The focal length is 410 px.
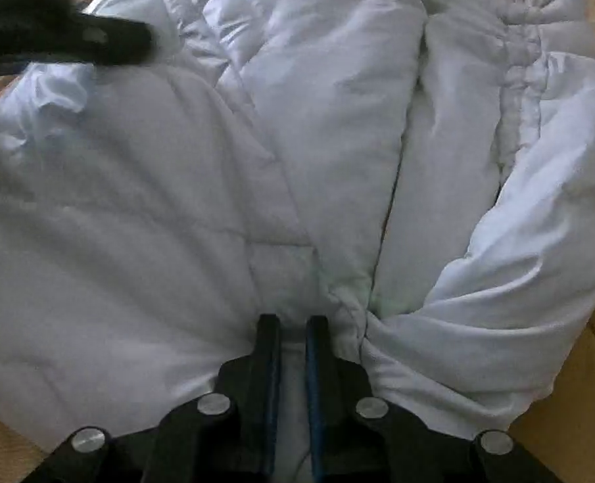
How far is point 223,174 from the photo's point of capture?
0.435 feet

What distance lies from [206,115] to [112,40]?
0.055 m

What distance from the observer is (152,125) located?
135 mm

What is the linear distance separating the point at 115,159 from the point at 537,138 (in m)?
0.158

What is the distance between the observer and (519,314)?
10.3cm

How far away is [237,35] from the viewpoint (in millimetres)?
155

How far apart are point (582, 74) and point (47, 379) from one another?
0.244 metres

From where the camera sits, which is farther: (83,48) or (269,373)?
(83,48)

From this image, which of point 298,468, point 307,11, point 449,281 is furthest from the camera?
point 307,11

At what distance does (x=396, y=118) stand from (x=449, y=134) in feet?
0.075

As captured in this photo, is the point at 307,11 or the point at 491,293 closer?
the point at 491,293

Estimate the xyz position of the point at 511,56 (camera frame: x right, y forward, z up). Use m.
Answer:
(0.102, 0.157, 0.086)

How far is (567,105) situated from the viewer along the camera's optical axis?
12.9 centimetres

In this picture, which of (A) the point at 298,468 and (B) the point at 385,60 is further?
(B) the point at 385,60

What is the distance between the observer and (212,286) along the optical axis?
4.95 inches

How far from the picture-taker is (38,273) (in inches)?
4.89

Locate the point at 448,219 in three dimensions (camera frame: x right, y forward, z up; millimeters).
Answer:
(52, 133, 7)

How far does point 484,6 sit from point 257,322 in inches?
7.44

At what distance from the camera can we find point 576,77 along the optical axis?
134 mm

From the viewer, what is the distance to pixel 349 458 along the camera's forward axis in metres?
0.069

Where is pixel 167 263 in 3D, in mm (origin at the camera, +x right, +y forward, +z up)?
(-42, 127, -7)

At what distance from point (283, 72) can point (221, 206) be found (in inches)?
2.27

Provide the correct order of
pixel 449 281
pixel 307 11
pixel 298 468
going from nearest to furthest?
pixel 298 468
pixel 449 281
pixel 307 11
